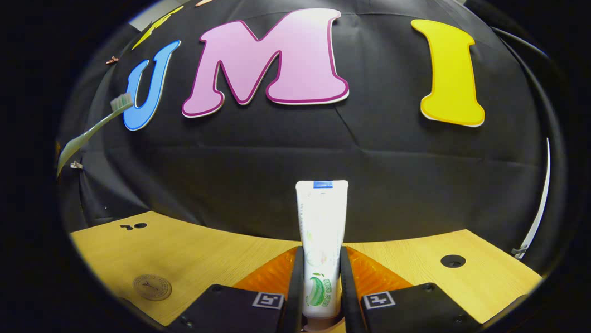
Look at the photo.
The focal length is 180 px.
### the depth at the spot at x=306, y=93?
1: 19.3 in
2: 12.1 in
2: 12.1 in

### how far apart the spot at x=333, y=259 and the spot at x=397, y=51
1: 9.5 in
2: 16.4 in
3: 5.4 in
2: 16.4 in

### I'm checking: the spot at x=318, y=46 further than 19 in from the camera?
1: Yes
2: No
2: No

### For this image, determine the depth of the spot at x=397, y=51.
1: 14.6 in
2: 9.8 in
2: 9.8 in

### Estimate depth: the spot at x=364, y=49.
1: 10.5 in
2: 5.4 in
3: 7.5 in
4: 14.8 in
1: 10.5 in

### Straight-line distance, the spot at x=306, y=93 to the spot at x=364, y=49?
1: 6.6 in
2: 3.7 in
1: 6.6 in

